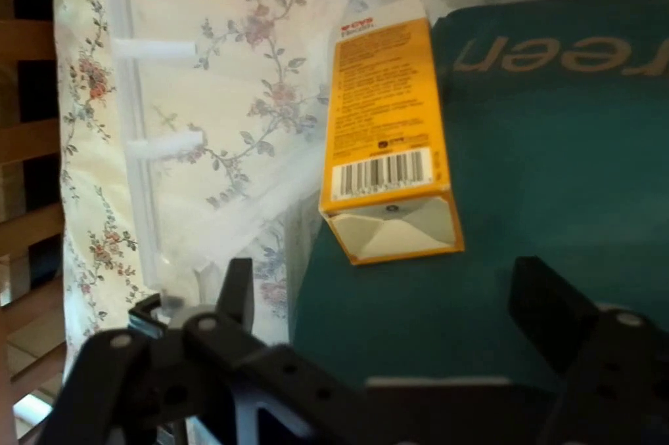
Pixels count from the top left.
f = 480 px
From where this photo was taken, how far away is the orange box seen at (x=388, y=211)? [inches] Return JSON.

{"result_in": 7.1}

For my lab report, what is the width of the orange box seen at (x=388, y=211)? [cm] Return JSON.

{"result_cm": 4.7}

